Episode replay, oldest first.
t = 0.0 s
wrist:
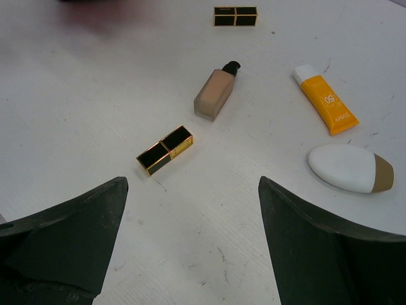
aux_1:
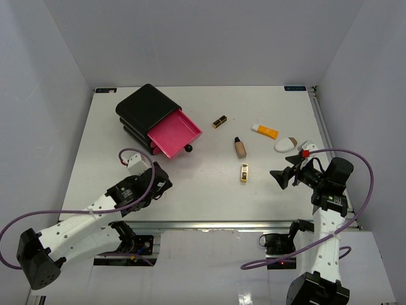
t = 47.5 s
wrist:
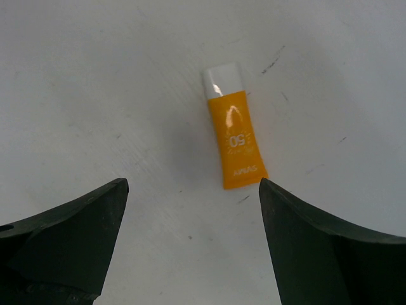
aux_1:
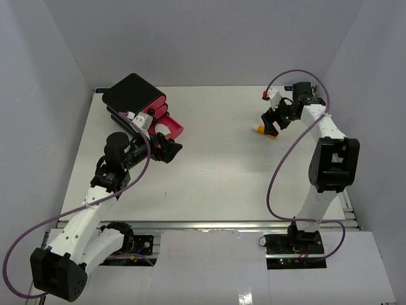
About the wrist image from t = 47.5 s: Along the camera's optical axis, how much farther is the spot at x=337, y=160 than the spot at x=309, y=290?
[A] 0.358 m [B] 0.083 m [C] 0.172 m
[C] 0.172 m
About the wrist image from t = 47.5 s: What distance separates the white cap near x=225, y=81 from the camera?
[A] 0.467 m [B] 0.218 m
[B] 0.218 m
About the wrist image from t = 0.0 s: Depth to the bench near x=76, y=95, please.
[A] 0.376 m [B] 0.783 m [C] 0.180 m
[A] 0.376 m
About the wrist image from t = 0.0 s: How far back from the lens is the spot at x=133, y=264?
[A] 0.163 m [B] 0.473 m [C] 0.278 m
[C] 0.278 m
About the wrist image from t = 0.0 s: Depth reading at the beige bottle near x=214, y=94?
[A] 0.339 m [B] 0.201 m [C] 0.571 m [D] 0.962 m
[A] 0.339 m
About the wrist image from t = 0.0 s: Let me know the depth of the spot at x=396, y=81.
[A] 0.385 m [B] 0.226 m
[A] 0.385 m
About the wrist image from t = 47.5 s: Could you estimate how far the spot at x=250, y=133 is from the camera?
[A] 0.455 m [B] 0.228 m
[B] 0.228 m
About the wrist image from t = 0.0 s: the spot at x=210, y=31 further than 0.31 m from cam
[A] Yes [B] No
[A] Yes
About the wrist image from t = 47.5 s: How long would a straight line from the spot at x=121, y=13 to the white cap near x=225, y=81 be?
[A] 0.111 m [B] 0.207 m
[A] 0.111 m
